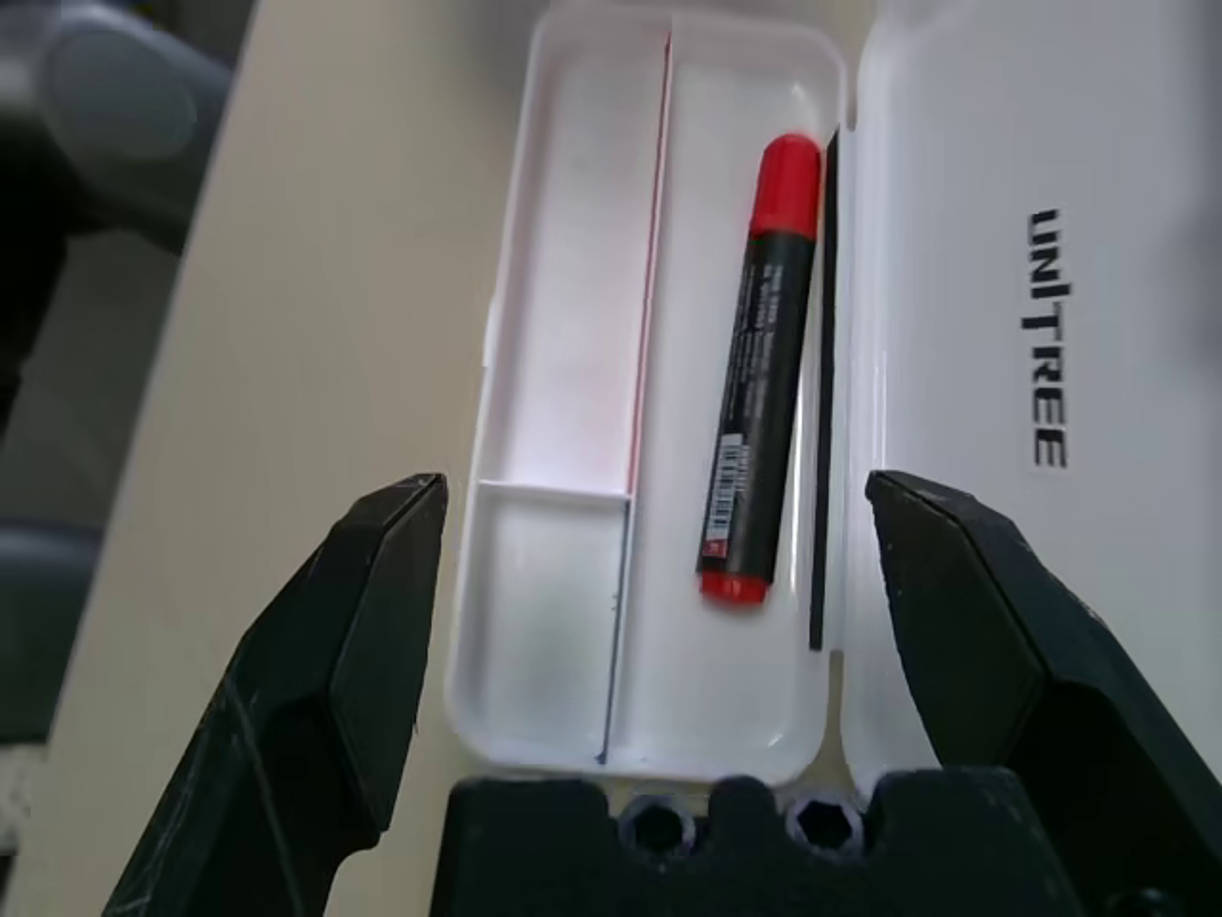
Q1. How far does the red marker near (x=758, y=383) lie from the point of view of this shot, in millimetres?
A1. I'd say 187 mm.

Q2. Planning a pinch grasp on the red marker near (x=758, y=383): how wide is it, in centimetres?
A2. Something like 1.8 cm.

